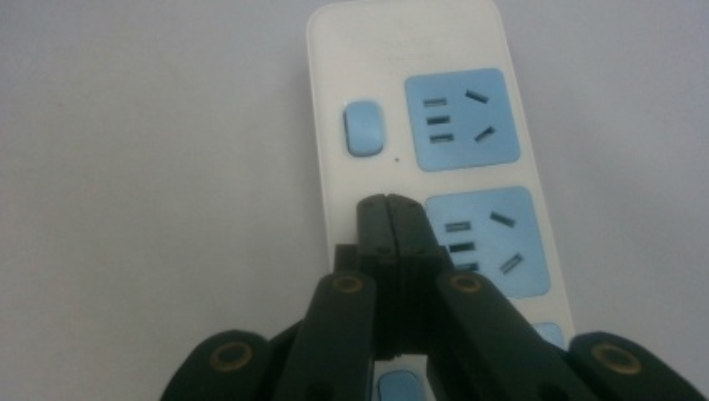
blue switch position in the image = x=362, y=127
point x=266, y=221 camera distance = 14.4 centimeters
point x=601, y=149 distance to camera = 15.2 centimeters
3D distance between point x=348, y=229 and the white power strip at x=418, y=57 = 6.6 centimeters
